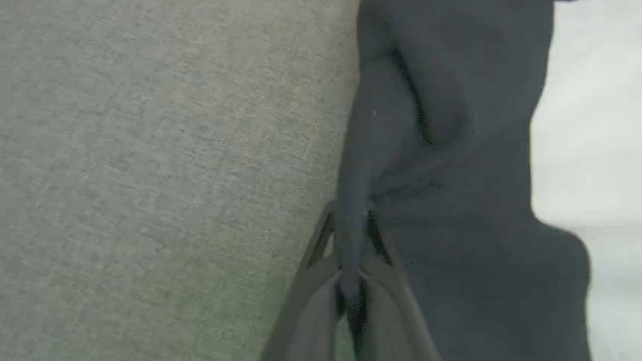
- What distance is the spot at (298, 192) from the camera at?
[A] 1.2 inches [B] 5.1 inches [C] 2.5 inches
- [B]
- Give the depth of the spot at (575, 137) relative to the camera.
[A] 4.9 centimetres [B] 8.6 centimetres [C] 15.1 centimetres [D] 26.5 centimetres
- [C]
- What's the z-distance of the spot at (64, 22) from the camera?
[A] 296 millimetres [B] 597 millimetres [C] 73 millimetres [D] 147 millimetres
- [D]
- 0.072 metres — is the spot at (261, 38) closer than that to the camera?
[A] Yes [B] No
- [B]
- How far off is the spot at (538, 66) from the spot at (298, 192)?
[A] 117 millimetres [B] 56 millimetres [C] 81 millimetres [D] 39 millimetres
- [A]
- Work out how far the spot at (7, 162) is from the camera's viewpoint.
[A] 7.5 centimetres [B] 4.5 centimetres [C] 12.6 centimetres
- [C]
